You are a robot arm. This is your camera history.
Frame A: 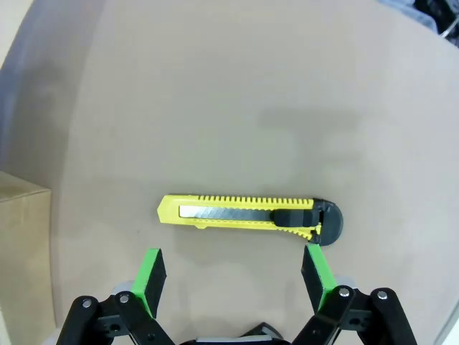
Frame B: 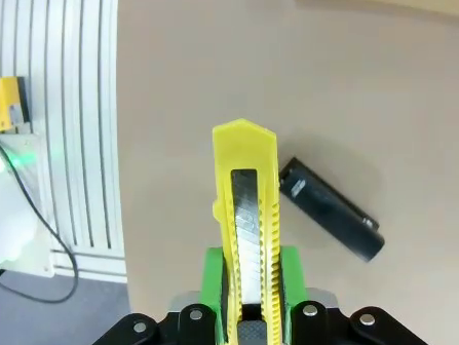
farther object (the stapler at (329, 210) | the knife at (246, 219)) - The stapler.
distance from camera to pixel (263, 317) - 13.4 centimetres.
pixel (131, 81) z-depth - 35.6 centimetres.
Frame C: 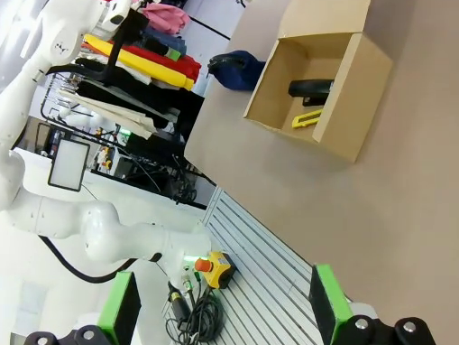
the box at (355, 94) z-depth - 44.2 centimetres.
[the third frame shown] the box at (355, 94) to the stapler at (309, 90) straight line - 13.4 centimetres.
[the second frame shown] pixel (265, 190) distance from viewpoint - 12.6 centimetres.
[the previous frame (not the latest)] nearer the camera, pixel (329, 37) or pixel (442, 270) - Pixel (329, 37).
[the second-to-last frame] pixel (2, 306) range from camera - 145.7 centimetres.
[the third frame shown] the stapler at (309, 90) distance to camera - 56.6 centimetres.
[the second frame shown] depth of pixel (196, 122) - 36.2 centimetres.
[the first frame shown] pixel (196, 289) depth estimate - 21.4 centimetres.
